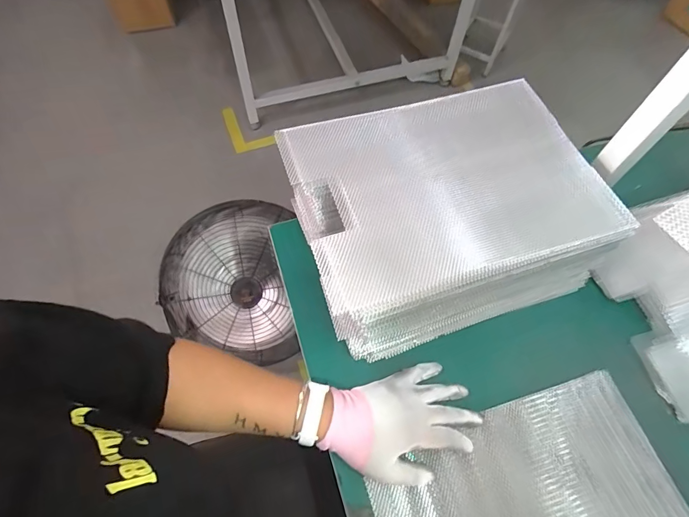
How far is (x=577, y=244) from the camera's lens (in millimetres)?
418

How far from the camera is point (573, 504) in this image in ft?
1.390

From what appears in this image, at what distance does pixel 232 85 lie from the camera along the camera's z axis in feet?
6.491

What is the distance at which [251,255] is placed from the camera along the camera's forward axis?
3.330 feet

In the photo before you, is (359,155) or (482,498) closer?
(482,498)

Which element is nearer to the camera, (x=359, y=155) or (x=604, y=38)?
(x=359, y=155)

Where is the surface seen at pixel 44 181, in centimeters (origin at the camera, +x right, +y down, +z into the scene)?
(-153.3, -39.2, 199.3)

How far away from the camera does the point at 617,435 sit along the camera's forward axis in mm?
450

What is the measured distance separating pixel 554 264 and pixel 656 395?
21.4 centimetres

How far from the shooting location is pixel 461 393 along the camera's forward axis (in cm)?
46.6

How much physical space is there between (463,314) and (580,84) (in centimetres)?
183.5

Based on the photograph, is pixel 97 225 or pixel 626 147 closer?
pixel 626 147

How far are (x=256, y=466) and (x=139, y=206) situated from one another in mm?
1610

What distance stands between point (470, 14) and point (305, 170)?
1.494 metres

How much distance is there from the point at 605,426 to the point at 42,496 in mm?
532

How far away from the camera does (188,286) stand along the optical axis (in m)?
0.998

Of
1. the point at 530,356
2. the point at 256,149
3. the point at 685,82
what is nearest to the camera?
the point at 685,82

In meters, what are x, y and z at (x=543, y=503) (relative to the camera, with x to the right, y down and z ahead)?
(0.219, 0.269, 0.429)

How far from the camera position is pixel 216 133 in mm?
1704

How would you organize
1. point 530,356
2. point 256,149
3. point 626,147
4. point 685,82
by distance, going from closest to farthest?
point 685,82 → point 626,147 → point 530,356 → point 256,149

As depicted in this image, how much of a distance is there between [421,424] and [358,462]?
7.9 cm

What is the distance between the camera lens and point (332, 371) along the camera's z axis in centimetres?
61.8

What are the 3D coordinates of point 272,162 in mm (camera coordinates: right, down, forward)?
(-321, -425, 1729)
